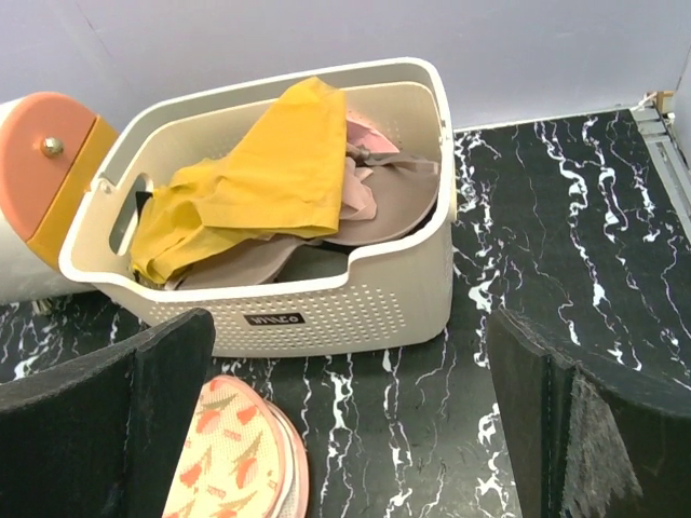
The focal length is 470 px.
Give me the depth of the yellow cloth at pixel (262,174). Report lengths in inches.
Around 17.8 inches

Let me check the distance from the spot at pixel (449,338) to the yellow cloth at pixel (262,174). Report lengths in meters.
Around 0.259 meters

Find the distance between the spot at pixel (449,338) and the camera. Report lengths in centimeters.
Around 50.4 centimeters

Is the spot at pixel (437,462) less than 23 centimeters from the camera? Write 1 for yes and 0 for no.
0

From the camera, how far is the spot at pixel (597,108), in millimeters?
Around 658 millimeters

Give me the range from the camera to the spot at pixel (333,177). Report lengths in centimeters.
Around 42.1 centimeters

